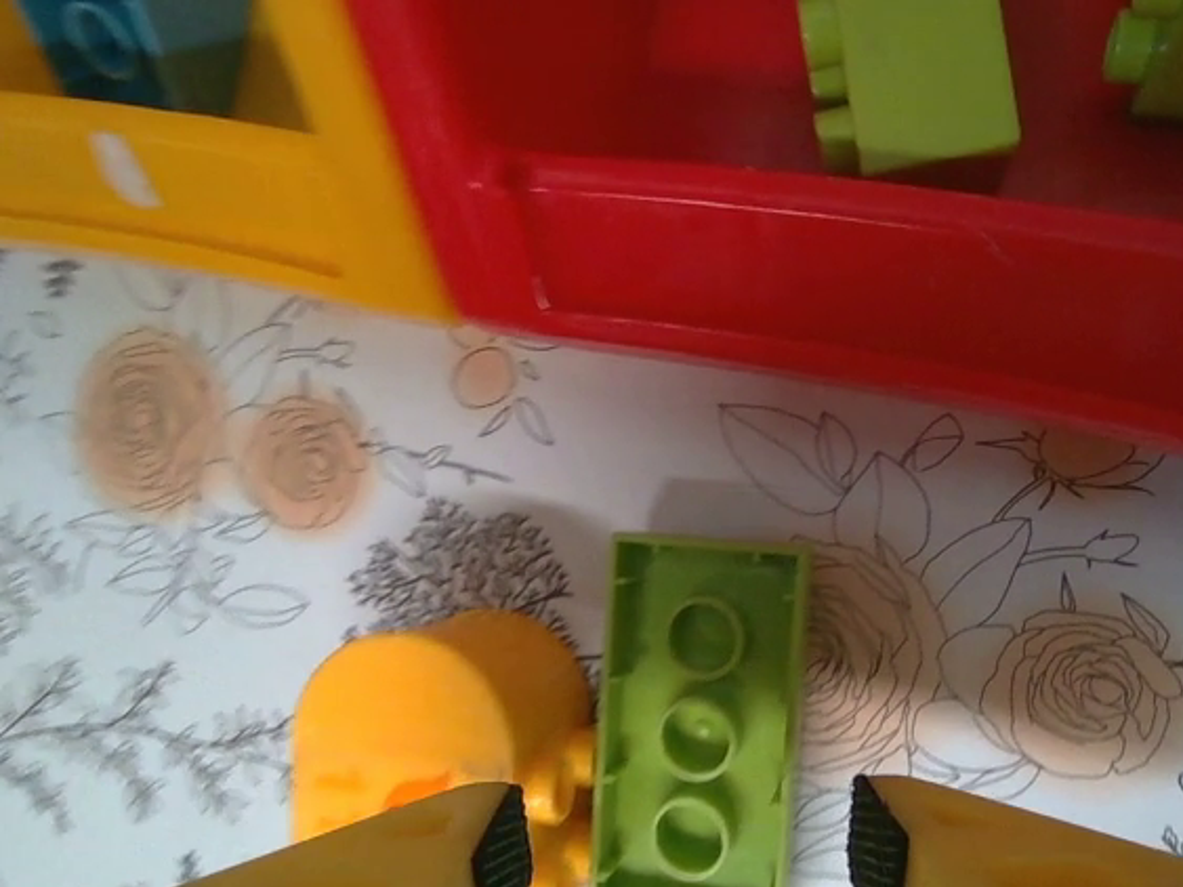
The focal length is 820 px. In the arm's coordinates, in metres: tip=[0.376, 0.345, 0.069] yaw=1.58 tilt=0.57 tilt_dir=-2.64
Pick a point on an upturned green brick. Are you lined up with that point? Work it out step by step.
Upturned green brick: at (700, 738)
Going straight down, the gripper lands at: (753, 742)
Gap right in the image ≈ -0.008 m
Gap up in the image ≈ 0.000 m
Image right, in the arm's axes = (cos(yaw), sin(yaw)) = (cos(1.58), sin(1.58)) = (-0.009, 1.000)
Image up, in the arm's axes = (-sin(yaw), cos(yaw)) = (-1.000, -0.009)
Move = gap right × image right + gap up × image up = -0.008 × (-0.009, 1.000) + 0.000 × (-1.000, -0.009) = (0.000, -0.008) m
New position = tip + move = (0.376, 0.345) + (0.000, -0.008) = (0.376, 0.337) m
Length of the move = √(0.000² + (-0.008)²) = 0.008 m
Lined up (within 0.02 m)? 0.008 < 0.02, so yes
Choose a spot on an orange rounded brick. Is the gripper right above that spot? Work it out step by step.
Orange rounded brick: at (431, 726)
Going straight down, the gripper lands at: (753, 742)
Gap right in the image ≈ -0.043 m
Gap up in the image ≈ 0.005 m
Image right, in the arm's axes = (cos(yaw), sin(yaw)) = (cos(1.58), sin(1.58)) = (-0.009, 1.000)
Image up, in the arm's axes = (-sin(yaw), cos(yaw)) = (-1.000, -0.009)
Move = gap right × image right + gap up × image up = -0.043 × (-0.009, 1.000) + 0.005 × (-1.000, -0.009) = (-0.005, -0.043) m
New position = tip + move = (0.376, 0.345) + (-0.005, -0.043) = (0.371, 0.302) m
Length of the move = √((-0.005)² + (-0.043)²) = 0.043 m
Lined up (within 0.02 m)? 0.043 ≥ 0.02, so no
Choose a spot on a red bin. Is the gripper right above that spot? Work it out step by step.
Red bin: at (883, 274)
Going straight down, the gripper lands at: (753, 742)
Gap right in the image ≈ 0.024 m
Gap up in the image ≈ 0.062 m
Image right, in the arm's axes = (cos(yaw), sin(yaw)) = (cos(1.58), sin(1.58)) = (-0.009, 1.000)
Image up, in the arm's axes = (-sin(yaw), cos(yaw)) = (-1.000, -0.009)
Move = gap right × image right + gap up × image up = 0.024 × (-0.009, 1.000) + 0.062 × (-1.000, -0.009) = (-0.062, 0.023) m
New position = tip + move = (0.376, 0.345) + (-0.062, 0.023) = (0.314, 0.368) m
Length of the move = √((-0.062)² + 0.023²) = 0.066 m
Lined up (within 0.02 m)? 0.066 ≥ 0.02, so no
